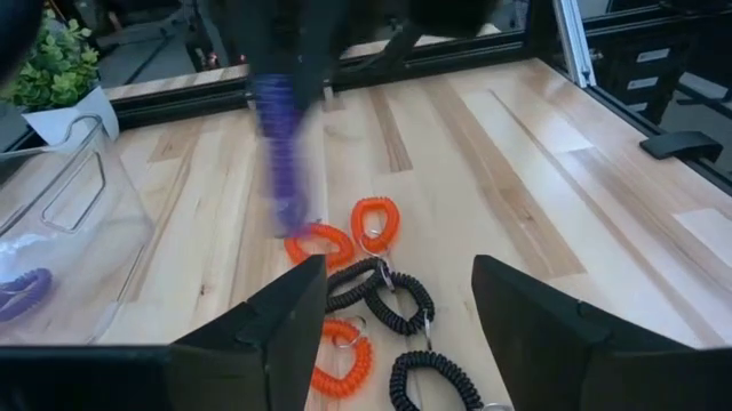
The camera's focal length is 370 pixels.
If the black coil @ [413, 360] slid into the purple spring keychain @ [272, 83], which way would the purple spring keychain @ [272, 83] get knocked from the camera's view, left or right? left
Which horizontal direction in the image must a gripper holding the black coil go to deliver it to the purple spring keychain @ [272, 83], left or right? left
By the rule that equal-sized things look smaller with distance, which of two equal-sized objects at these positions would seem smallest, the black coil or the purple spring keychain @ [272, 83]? the black coil
